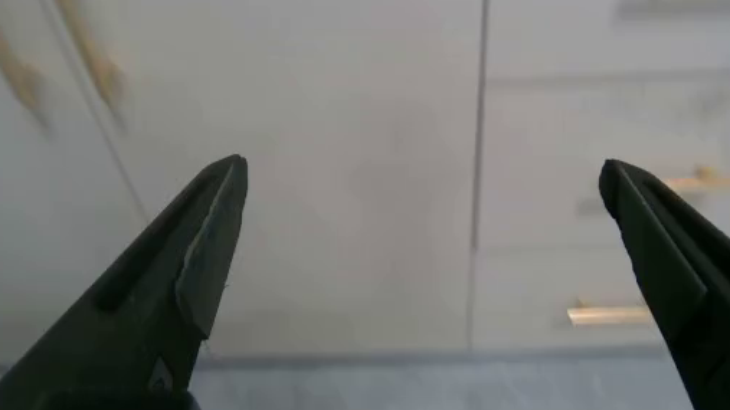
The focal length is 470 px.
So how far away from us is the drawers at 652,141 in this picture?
51.8 cm
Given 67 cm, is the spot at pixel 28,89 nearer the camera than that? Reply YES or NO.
YES
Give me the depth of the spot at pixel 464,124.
50.2 cm
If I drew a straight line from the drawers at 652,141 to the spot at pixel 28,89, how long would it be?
66.7 cm
